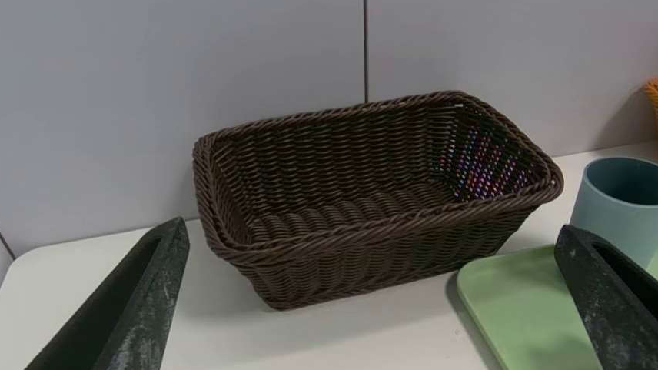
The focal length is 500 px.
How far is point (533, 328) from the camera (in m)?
0.408
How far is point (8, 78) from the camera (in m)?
0.426
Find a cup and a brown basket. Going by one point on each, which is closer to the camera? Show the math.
Cup: pixel (631, 181), depth ≈ 41.0 cm
Brown basket: pixel (358, 196), depth ≈ 55.5 cm
Compare the depths: 41.0 < 55.5
Closer: cup
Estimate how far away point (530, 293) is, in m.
0.437
